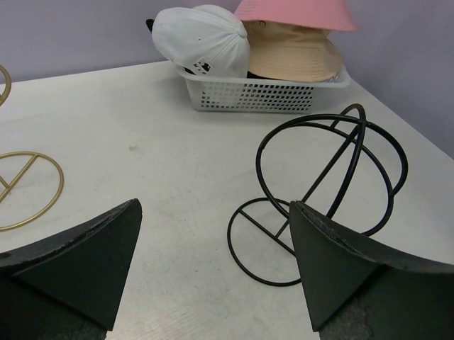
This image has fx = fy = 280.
Input: Distance check: which is closer to the gripper's fingertips, the white cap at (202,38) or the tan hat?
Output: The white cap
Input: Which side of the image would the basket at (211,93) move toward on its way to the tan hat, the left or the right?
Output: Right
Input: Looking at this image, if the gripper moves 0.71 metres forward, will the fingertips travel beyond the basket at (211,93)? Write 1 for yes and 0 for no.
Output: 1
